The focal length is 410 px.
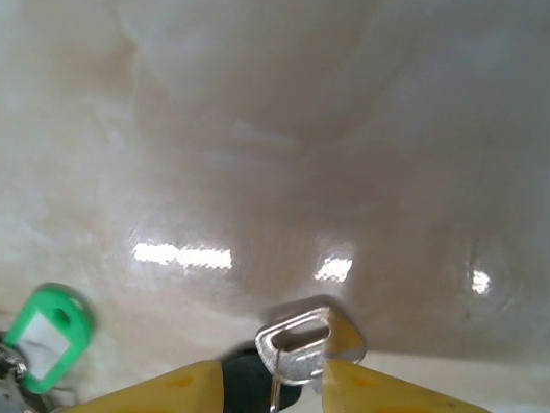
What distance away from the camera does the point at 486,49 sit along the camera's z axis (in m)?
0.066

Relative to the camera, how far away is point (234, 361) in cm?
10.7

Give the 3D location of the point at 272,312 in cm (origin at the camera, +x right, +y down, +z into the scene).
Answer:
(-0.1, 2.6, 9.9)

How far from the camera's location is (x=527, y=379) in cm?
9.1

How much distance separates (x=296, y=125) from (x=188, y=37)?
2.5 cm

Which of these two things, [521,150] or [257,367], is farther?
[257,367]

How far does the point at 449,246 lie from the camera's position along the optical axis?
0.081 metres

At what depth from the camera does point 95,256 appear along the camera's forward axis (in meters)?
0.105

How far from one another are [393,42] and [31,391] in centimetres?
15.0

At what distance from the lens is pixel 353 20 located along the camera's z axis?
0.068m

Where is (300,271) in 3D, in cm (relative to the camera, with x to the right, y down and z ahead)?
(0.6, 1.5, 9.2)

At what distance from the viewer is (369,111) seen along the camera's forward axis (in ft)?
0.243

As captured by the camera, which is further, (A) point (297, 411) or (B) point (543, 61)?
(A) point (297, 411)

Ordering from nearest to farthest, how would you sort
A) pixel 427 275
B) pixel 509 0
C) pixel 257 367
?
pixel 509 0
pixel 427 275
pixel 257 367

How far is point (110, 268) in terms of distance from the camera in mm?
106

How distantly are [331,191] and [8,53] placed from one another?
7.3 centimetres
